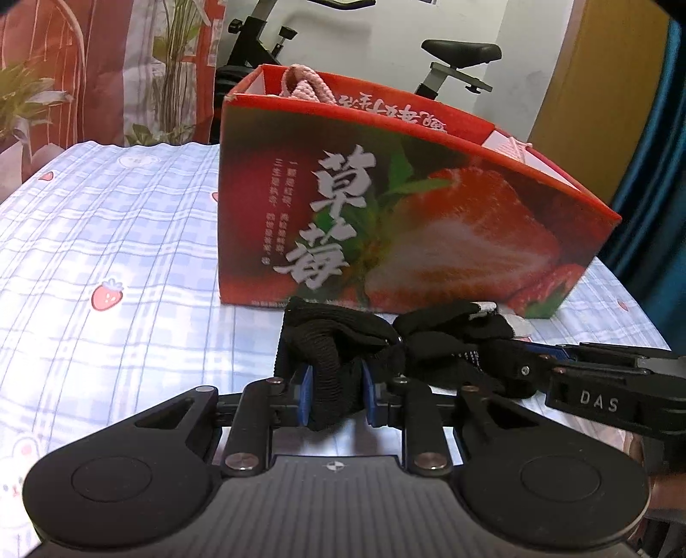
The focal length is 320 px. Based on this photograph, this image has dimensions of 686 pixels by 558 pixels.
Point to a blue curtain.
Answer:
(660, 171)

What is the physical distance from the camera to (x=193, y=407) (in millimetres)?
81

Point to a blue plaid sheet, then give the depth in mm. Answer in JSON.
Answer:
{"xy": [107, 240], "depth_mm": 217}

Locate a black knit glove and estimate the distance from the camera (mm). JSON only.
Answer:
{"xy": [386, 338], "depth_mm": 161}

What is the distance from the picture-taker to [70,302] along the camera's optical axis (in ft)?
0.538

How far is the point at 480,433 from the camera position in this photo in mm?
69

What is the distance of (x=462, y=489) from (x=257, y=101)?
0.149 m

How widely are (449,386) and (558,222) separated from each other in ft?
0.455

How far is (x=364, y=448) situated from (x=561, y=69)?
0.852m

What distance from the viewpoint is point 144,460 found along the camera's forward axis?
0.172 ft

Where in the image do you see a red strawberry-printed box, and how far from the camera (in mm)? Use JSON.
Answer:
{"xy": [407, 223], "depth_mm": 172}

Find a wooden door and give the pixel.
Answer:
(600, 99)

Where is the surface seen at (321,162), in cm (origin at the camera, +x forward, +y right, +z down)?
(14.1, -0.7, -6.0)

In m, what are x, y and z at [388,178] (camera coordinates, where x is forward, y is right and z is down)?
(0.151, 0.026, -0.056)

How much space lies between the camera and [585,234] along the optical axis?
0.642ft

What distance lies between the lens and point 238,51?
2.515 ft

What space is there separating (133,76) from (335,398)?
2.276 feet

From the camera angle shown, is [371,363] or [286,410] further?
[371,363]

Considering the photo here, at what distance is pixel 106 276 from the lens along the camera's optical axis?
189mm

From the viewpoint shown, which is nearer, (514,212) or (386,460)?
(386,460)

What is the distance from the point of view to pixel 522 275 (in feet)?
0.712

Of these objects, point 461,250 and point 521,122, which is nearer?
point 461,250
